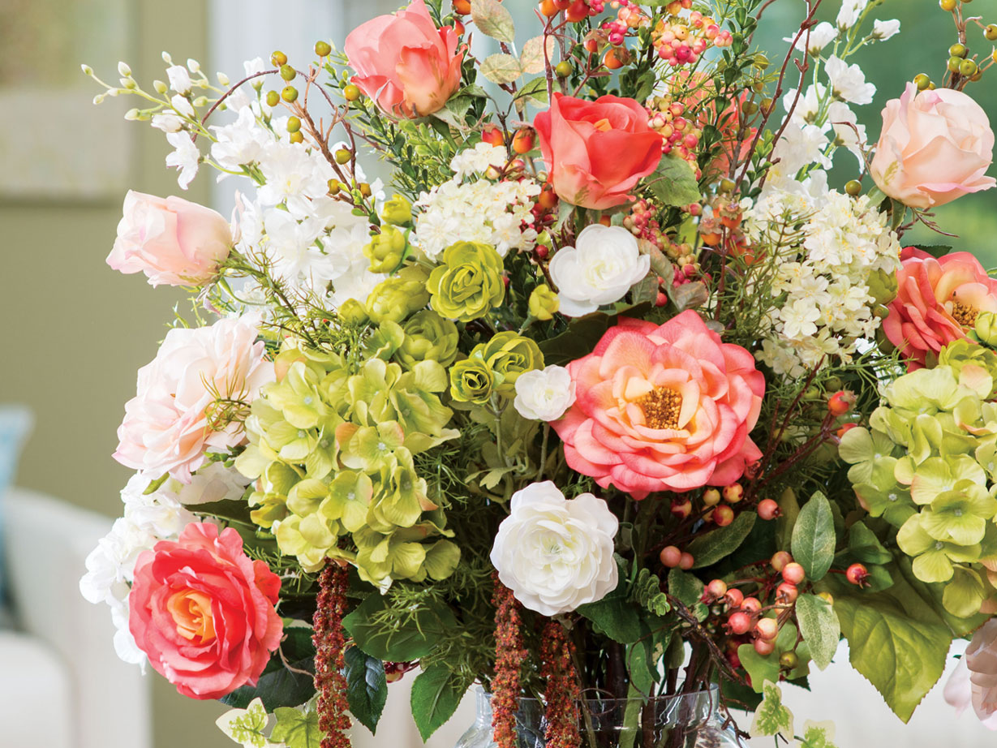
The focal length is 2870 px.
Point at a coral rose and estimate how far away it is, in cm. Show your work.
Location: (662, 408)
Edge pixels: (556, 429), (764, 387)
Apparent span = sqrt((764 - 556)^2 + (429 - 387)^2) = 212 px
Actual span ≈ 11.8 cm
Depth = focal length * actual span / apparent span = 2870 * 11.8 / 212 = 159.7 cm
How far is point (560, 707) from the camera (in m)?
1.65
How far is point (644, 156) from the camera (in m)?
1.61
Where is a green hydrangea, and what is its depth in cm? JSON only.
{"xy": [971, 487], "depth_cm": 160.1}
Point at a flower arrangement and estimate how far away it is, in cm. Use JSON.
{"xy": [595, 376], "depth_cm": 159.7}
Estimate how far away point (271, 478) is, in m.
1.62
